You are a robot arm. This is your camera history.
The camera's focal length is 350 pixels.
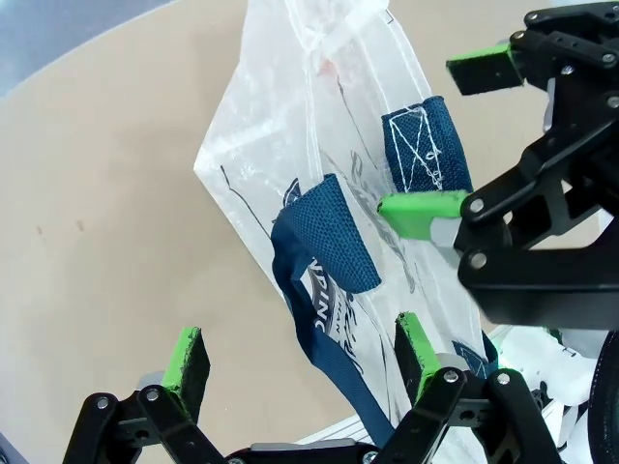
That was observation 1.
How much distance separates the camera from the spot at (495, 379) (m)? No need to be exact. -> 0.09 meters
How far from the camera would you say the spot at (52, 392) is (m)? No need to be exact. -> 0.35 meters
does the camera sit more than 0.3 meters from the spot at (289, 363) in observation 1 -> yes
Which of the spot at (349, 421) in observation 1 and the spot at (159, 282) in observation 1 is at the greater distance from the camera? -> the spot at (349, 421) in observation 1
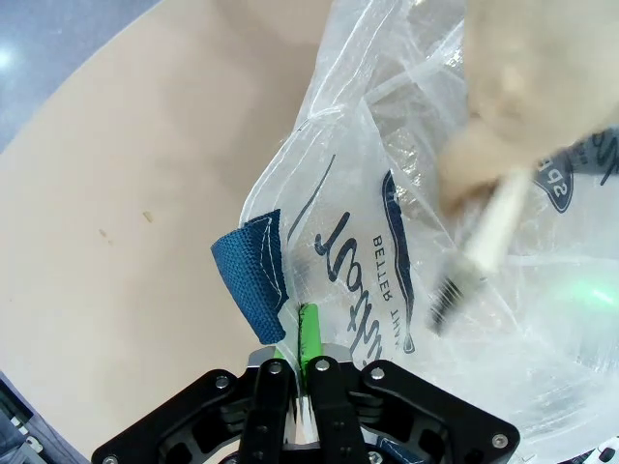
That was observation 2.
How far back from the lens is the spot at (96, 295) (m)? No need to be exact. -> 0.35 meters
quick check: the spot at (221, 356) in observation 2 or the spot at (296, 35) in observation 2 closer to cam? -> the spot at (296, 35) in observation 2
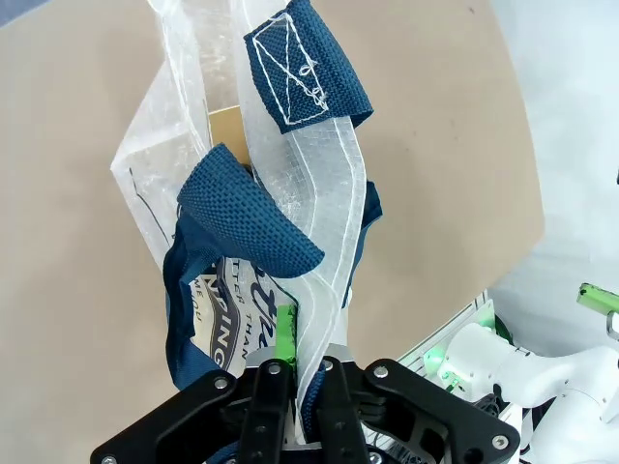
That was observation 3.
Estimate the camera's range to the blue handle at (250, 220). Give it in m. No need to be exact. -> 0.11 meters
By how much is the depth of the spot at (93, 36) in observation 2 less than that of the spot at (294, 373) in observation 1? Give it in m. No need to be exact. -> 0.16 meters
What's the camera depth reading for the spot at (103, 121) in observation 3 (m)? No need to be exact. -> 0.28 meters
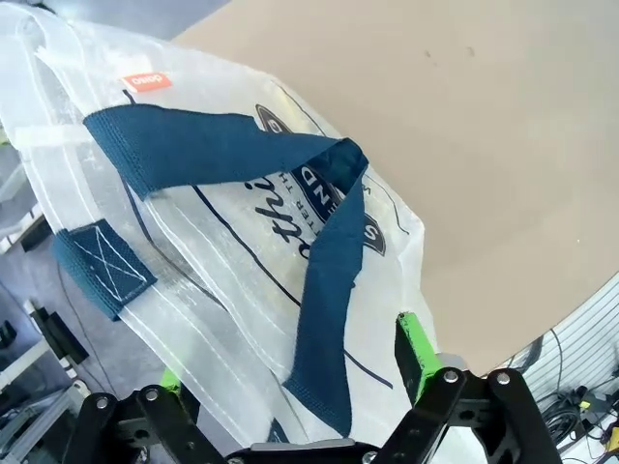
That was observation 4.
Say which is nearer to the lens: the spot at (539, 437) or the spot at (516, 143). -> the spot at (539, 437)
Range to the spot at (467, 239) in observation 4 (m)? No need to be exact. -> 0.40 meters
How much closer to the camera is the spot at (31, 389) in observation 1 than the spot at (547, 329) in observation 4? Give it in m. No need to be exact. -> 0.10 meters
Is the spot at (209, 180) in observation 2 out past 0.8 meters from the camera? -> no
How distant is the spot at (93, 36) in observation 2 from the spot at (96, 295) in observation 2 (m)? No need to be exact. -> 0.30 meters
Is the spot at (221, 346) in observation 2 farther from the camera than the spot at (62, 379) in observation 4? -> no
